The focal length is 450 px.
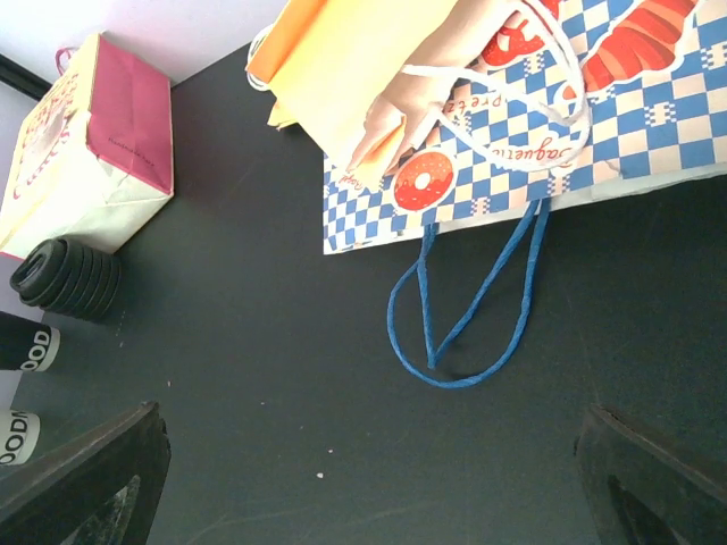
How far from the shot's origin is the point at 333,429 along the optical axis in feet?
1.000

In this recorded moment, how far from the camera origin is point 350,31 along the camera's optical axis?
0.336m

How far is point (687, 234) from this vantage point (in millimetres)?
219

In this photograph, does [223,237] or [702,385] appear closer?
[702,385]

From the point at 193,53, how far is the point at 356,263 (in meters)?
0.508

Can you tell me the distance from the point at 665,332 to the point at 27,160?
2.383ft

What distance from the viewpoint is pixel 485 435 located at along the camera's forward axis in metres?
0.245

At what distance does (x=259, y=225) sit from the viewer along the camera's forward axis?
0.432 m

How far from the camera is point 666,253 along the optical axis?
222mm

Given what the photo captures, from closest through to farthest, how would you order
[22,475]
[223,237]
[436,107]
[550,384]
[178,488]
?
[22,475], [550,384], [436,107], [178,488], [223,237]

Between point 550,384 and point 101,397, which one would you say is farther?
point 101,397

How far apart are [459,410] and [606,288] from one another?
0.343 feet

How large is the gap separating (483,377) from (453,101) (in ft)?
0.582

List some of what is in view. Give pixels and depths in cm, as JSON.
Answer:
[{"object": "blue-checked bag", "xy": [635, 125], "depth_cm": 21.2}]

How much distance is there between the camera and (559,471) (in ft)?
0.717

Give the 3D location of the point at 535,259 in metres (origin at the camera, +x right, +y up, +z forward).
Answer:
(0.101, 0.008, 0.253)

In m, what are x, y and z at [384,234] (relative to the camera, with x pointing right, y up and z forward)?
(0.018, 0.027, 0.306)

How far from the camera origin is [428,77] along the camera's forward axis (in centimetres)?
28.5
